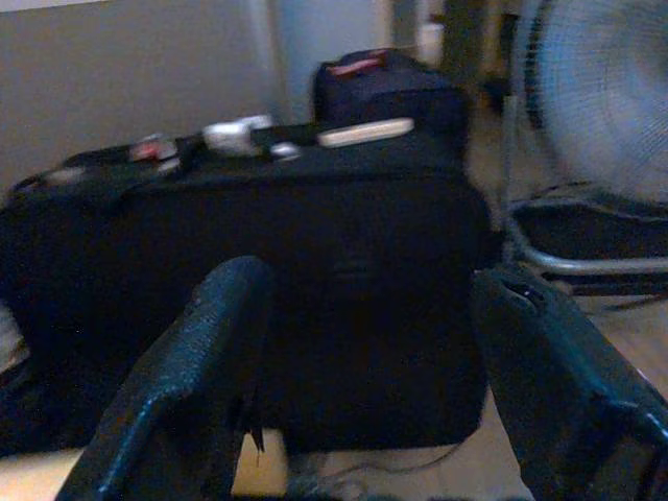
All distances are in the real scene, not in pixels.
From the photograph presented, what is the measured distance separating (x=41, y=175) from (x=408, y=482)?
790mm

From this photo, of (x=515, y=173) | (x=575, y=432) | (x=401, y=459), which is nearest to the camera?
(x=575, y=432)

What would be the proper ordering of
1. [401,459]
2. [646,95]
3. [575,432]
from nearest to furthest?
[575,432], [646,95], [401,459]

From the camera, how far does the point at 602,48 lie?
0.511 m

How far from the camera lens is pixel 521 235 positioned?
0.698m

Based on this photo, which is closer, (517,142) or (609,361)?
(609,361)

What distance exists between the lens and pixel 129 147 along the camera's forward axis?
2.153 feet

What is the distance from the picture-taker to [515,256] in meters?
0.674

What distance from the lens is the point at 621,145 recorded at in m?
0.556

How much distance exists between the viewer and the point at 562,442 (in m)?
0.065

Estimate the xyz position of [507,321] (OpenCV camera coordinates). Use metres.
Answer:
(0.032, 0.013, 0.080)

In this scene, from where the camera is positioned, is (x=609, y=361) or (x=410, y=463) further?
(x=410, y=463)

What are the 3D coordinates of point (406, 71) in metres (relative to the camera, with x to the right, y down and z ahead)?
(0.127, -0.330, 0.784)

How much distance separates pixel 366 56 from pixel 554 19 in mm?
466

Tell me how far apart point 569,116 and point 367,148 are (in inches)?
10.38

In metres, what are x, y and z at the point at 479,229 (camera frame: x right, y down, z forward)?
(0.182, -0.027, 0.546)

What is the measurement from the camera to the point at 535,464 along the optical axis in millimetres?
73

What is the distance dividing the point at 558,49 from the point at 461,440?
2.257 ft

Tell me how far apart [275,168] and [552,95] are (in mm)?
368

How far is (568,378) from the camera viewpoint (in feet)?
0.209

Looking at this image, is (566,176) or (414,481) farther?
(414,481)

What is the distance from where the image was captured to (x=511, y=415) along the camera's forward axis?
8.2cm
